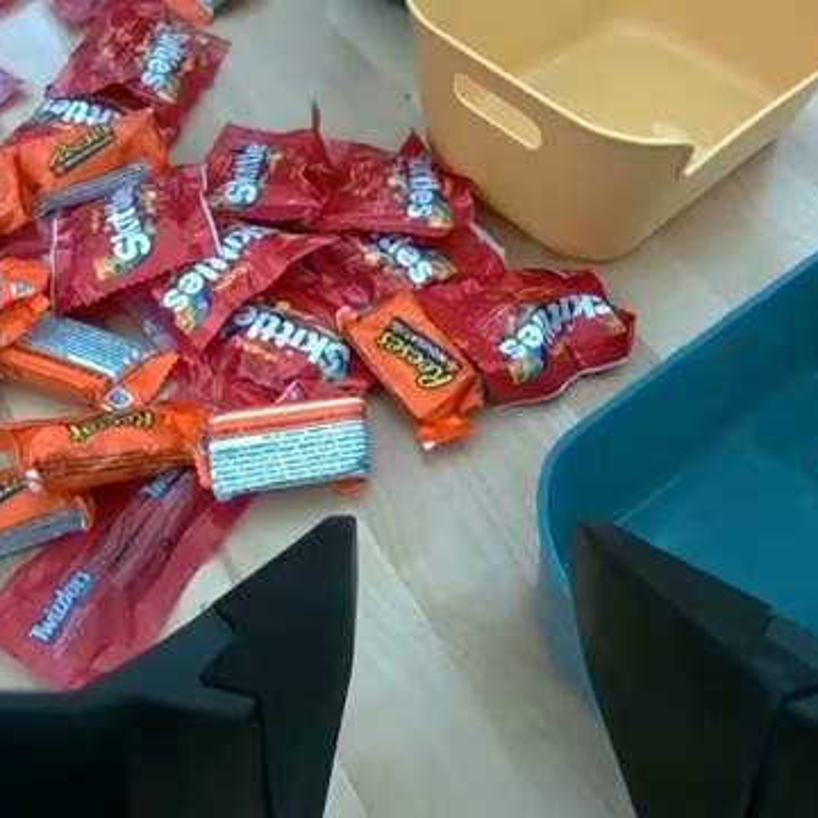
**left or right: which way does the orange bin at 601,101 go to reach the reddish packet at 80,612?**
left

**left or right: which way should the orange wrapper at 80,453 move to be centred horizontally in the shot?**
right

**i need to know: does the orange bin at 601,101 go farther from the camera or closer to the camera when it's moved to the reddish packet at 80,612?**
closer

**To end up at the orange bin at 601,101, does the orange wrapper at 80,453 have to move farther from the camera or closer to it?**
farther

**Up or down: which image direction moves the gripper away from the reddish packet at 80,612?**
up

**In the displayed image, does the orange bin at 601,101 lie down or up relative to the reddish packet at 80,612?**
up

